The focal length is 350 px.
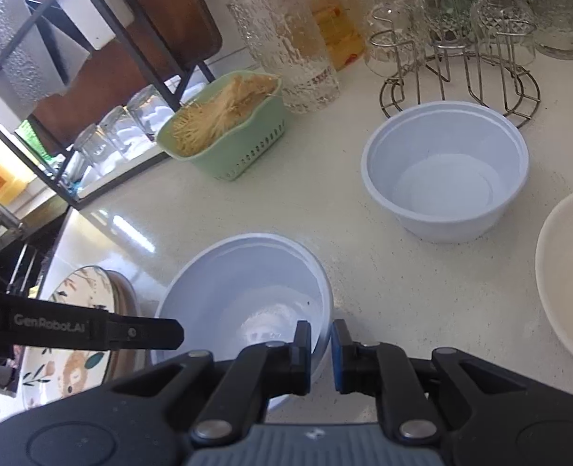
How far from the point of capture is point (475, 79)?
301 millimetres

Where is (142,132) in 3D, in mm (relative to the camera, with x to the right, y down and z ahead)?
(-224, -154, 490)

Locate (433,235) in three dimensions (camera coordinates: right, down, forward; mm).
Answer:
(96, 1, 214)

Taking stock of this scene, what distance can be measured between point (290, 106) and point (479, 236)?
0.262 meters

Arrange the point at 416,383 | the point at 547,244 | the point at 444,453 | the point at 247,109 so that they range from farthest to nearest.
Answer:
1. the point at 247,109
2. the point at 547,244
3. the point at 416,383
4. the point at 444,453

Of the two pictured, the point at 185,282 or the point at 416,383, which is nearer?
the point at 416,383

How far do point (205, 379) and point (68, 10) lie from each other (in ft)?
1.433

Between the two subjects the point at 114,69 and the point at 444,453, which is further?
the point at 114,69

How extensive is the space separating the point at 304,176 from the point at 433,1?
214 mm

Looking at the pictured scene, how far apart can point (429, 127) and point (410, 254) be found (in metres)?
0.107

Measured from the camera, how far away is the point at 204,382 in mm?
80

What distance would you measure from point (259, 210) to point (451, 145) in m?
0.182

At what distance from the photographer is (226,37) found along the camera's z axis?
1.521ft

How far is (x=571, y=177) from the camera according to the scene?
0.667 ft

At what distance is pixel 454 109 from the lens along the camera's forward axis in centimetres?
23.9

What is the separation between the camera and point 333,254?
26.4 centimetres

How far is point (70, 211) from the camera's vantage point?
0.571 m

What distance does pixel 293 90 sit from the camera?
0.369 metres

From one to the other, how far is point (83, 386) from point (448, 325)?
30.9 cm

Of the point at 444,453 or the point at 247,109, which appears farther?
the point at 247,109

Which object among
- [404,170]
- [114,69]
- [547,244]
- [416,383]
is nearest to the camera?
[416,383]

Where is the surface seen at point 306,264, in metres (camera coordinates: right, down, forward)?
(0.010, 0.015, 0.170)

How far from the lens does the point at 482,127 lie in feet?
0.750
